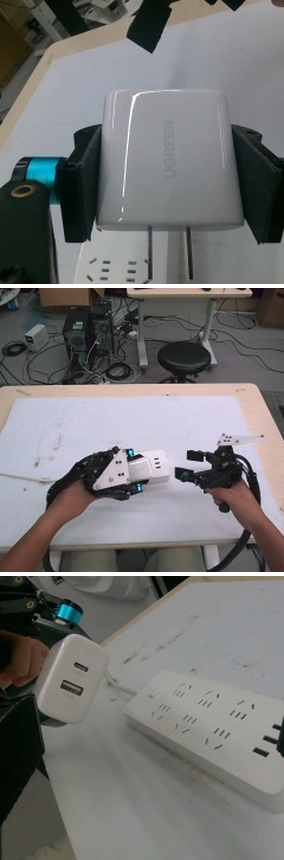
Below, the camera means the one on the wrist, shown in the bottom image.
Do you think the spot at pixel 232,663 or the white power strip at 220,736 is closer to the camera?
The white power strip at 220,736, by the look of it.

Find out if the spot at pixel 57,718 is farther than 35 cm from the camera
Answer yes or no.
No

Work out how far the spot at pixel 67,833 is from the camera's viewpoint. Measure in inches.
About 11.1 in.

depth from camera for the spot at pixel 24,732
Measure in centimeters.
Roughly 8.2 cm from the viewpoint.

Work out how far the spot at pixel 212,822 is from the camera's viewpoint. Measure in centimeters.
Somewhere near 21.8 cm.

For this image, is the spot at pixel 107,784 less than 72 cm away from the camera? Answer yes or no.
Yes

